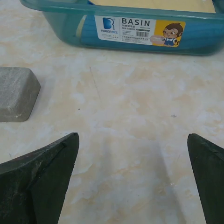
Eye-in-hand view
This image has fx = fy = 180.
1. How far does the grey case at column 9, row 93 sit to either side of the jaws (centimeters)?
Left: 14.9cm.
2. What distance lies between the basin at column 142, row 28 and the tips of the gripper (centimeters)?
About 17.7cm.
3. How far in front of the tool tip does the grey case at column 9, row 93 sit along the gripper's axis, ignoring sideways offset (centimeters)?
About 7.7cm.
